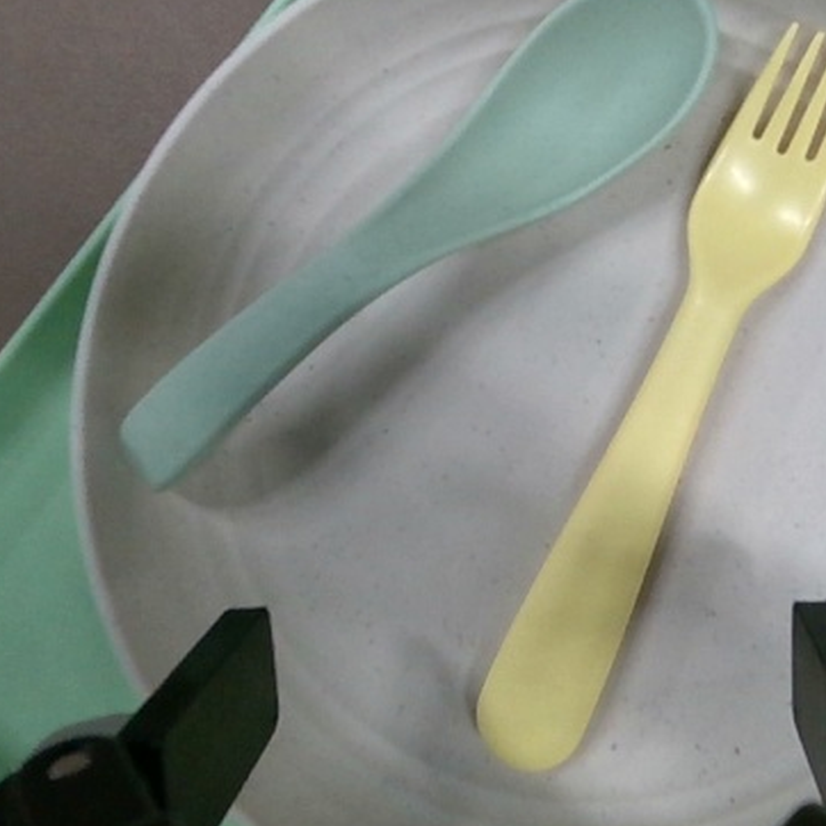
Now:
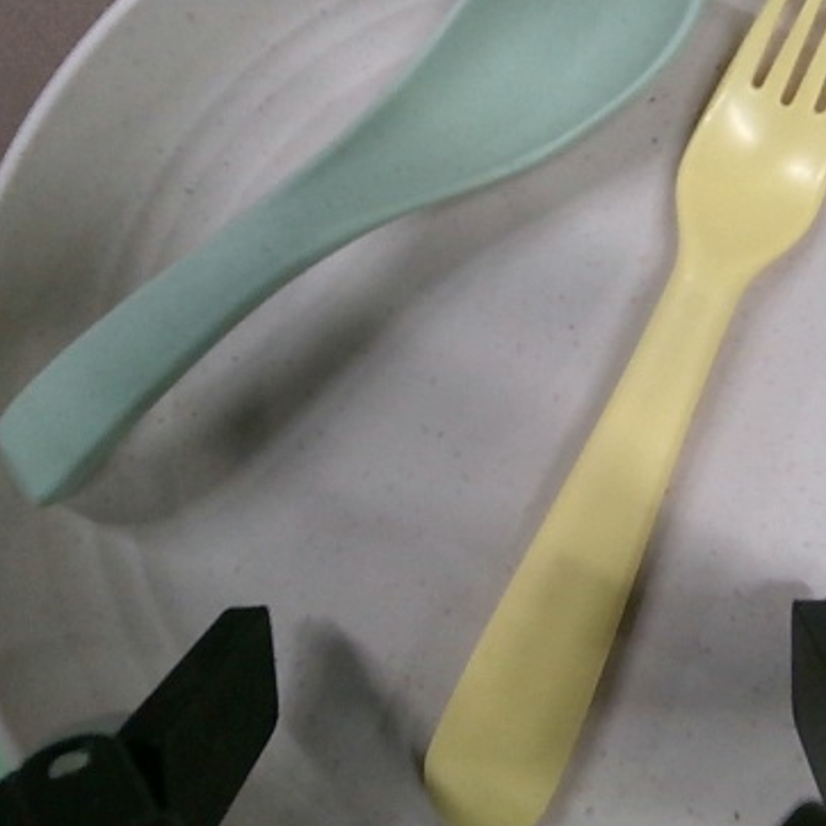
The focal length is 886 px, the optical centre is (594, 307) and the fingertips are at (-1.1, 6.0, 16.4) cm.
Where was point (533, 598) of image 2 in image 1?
[566, 572]
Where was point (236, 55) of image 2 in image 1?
[312, 108]
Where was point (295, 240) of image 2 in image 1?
[371, 271]
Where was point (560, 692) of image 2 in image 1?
[588, 651]
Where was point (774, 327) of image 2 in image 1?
[771, 341]
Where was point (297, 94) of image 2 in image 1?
[364, 141]
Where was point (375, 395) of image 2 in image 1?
[432, 399]
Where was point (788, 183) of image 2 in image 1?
[782, 222]
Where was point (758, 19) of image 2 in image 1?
[759, 80]
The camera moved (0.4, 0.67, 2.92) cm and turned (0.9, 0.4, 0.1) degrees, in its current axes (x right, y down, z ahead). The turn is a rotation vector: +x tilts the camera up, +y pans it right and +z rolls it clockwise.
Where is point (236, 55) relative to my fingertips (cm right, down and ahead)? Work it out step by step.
Same point in image 1: (312, 108)
Lens distortion: small
With the camera's turn undone = (312, 108) rotated by (-0.9, -0.4, -0.1) degrees = (306, 123)
Parallax in x = 306 - 236 = 70 px
Pixels from centre = 306 - 594 = -288 px
Depth = (focal length * move right - pixels from centre * move ahead) / parallax = (886 * 0.4 - (-288) * 2.92) / 70 = (354.4 - (-840.96)) / 70 = 1195.36 / 70 = 17.1 cm
Right of the camera = (x - centre x) * depth / focal length = (236 - 594) * 17.1 / 886 = -6.9 cm
Down from the camera = (y - centre y) * depth / focal length = (55 - 307) * 17.1 / 886 = -4.9 cm
From the fingertips = (right, down, depth) - fingertips = (-6.9, -4.9, 17.1) - (-1.1, 6.0, 16.4) = (-5.8, -10.9, 0.7) cm
If I closed now, would that point be between the fingertips? no
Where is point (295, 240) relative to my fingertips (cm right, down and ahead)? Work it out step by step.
Same point in image 1: (371, 271)
Lens distortion: small
With the camera's turn undone = (371, 271) rotated by (-0.9, -0.4, -0.1) degrees = (364, 285)
Parallax in x = 364 - 295 = 69 px
Pixels from centre = 364 - 594 = -230 px
Depth = (focal length * move right - pixels from centre * move ahead) / parallax = (886 * 0.4 - (-230) * 2.92) / 69 = (354.4 - (-671.6)) / 69 = 1026 / 69 = 14.9 cm
Right of the camera = (x - centre x) * depth / focal length = (295 - 594) * 14.9 / 886 = -5.0 cm
Down from the camera = (y - centre y) * depth / focal length = (240 - 307) * 14.9 / 886 = -1.1 cm
From the fingertips = (right, down, depth) - fingertips = (-5.0, -1.1, 14.9) - (-1.1, 6.0, 16.4) = (-3.9, -7.1, -1.5) cm
If I closed now, would that point be between the fingertips? no
